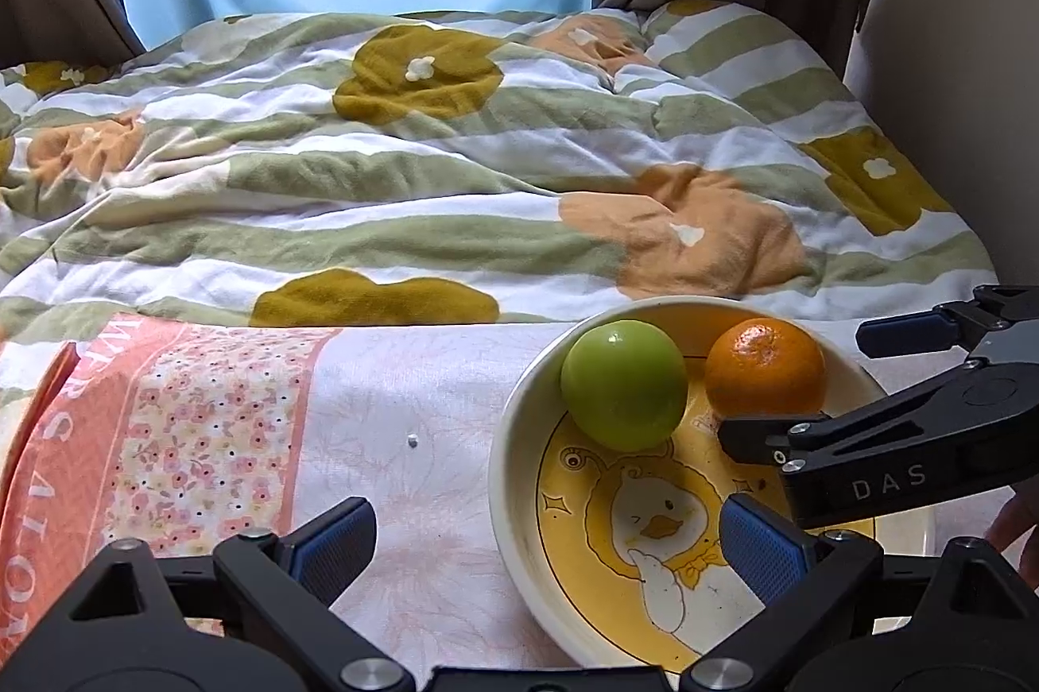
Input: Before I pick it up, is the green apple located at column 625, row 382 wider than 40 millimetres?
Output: Yes.
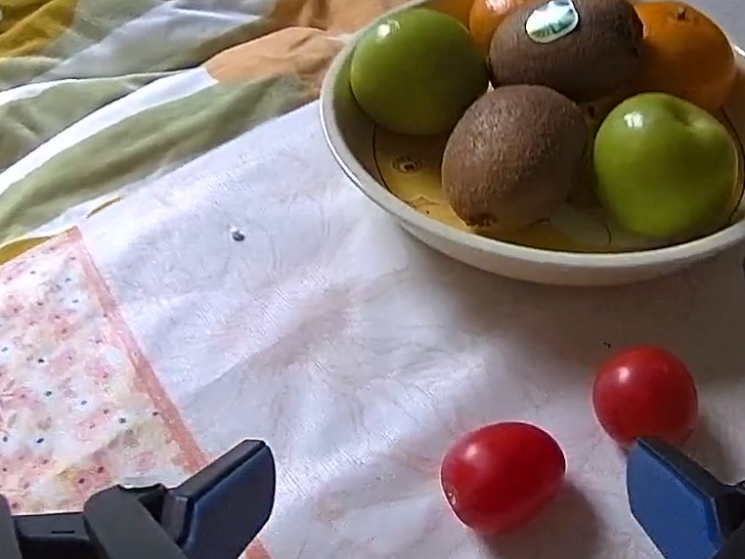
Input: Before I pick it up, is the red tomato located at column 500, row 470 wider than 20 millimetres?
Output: Yes.
